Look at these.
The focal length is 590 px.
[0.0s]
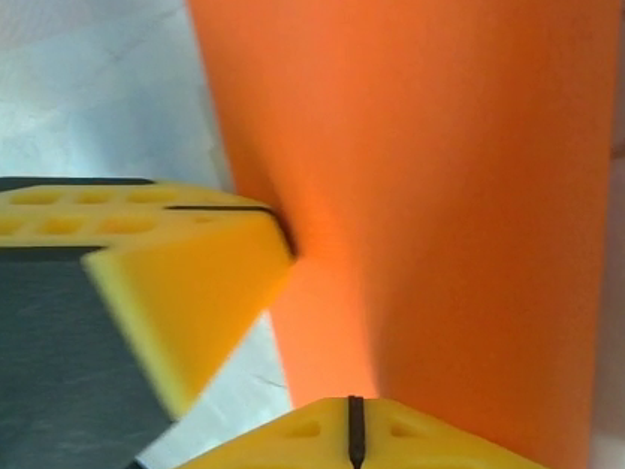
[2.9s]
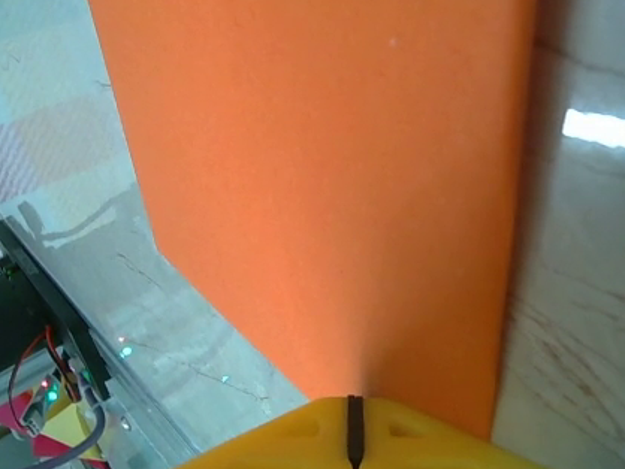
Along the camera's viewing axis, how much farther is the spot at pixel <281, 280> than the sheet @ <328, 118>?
Roughly 1.3 in.
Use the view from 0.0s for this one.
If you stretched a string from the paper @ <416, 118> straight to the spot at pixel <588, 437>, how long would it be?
Roughly 2.2 in.
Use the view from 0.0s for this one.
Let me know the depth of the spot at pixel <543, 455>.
Roughly 3.8 in.
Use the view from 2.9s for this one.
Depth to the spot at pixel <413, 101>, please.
Roughly 2.2 in.
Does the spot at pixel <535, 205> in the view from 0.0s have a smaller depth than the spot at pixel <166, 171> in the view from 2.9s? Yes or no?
Yes.
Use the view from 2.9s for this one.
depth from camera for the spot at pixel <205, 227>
Roughly 4.6 in.
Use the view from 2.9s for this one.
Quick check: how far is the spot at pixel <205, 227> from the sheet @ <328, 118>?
Roughly 2.2 in.
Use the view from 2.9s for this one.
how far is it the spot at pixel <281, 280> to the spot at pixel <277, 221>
Roughly 0.5 in.
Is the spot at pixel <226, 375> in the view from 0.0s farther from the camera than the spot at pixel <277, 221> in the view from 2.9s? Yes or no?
Yes.
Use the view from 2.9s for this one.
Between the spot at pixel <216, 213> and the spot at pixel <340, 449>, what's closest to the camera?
The spot at pixel <340, 449>.
